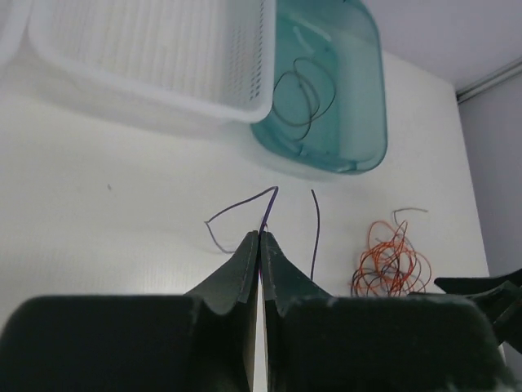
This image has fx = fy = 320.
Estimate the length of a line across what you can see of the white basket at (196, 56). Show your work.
Real span: about 26.2 cm
Edge pixels: (46, 61), (273, 61)
Span in pixels = 273 - 46 = 227 px
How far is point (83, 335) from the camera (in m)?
0.031
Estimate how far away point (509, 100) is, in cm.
80.3
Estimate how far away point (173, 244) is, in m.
0.413
